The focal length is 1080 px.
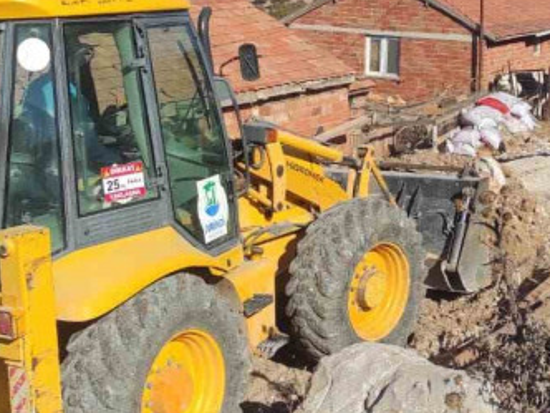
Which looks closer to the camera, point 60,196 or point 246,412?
point 60,196

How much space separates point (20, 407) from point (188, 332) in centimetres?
101

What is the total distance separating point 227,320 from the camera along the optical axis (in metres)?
5.80

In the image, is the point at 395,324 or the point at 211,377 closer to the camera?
the point at 211,377

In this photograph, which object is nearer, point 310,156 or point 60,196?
point 60,196

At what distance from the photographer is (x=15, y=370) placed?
486cm

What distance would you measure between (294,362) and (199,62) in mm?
2314

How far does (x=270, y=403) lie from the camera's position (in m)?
6.61

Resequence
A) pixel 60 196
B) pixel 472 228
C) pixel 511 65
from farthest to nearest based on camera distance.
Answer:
pixel 511 65, pixel 472 228, pixel 60 196

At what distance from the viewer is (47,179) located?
5.27m

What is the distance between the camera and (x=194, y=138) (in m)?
5.99

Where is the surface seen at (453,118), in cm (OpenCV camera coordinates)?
(311, -154, 1871)

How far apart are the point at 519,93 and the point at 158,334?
1899 cm

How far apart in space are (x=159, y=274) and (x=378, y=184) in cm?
308

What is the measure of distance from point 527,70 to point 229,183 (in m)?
19.3

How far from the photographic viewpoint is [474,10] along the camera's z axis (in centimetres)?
2346

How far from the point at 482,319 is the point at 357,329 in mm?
1401

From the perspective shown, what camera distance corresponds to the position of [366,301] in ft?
23.1

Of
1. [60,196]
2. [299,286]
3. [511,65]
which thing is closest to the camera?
[60,196]

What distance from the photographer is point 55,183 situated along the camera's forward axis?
5274 millimetres

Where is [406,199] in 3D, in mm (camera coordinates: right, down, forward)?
(1065, -53, 8695)

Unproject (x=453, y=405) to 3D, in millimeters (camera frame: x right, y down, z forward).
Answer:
(859, 960, 5185)

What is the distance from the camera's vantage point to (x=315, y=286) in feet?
21.7
